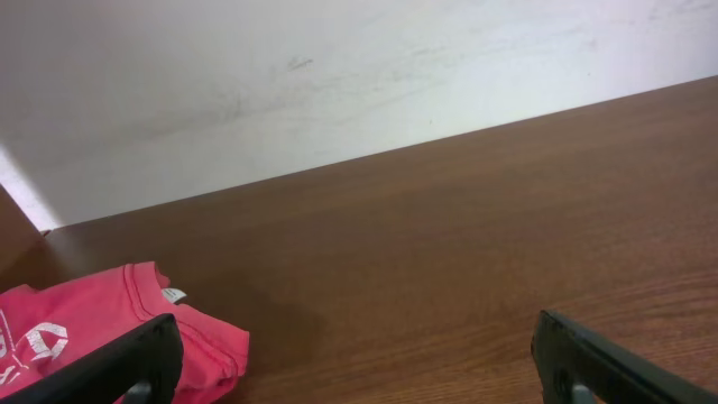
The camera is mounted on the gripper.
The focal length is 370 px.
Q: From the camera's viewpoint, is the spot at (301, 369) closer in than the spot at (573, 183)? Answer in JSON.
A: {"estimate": true}
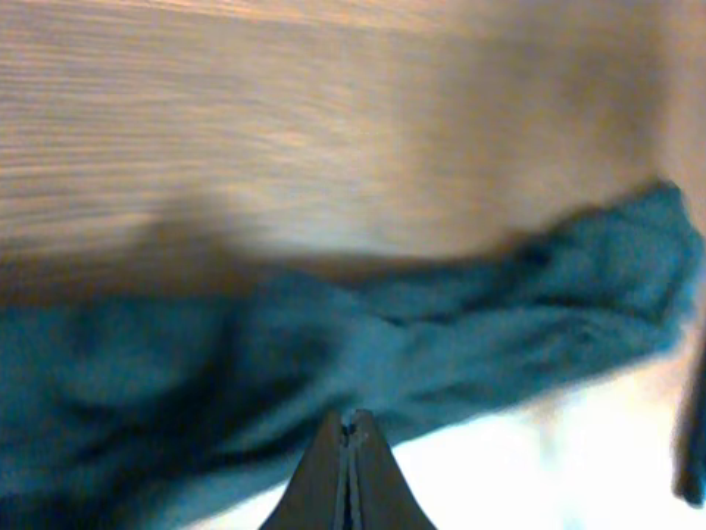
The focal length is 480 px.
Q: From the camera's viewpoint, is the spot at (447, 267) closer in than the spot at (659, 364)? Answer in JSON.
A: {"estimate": true}
